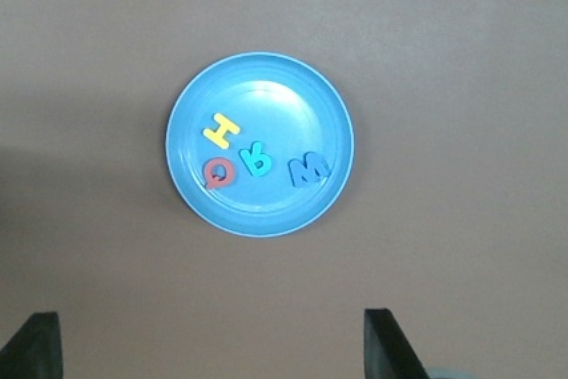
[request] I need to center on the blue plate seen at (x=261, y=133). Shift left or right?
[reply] The answer is right.
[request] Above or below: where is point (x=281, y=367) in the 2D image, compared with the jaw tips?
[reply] Point (x=281, y=367) appears below the jaw tips in the 2D image.
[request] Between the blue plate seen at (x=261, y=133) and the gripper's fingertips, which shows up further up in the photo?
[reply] The blue plate seen at (x=261, y=133) is further up in the photo.
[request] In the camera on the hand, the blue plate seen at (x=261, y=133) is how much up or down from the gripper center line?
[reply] Jog 9 mm up.
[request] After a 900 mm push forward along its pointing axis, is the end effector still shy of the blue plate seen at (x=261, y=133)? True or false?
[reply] False.
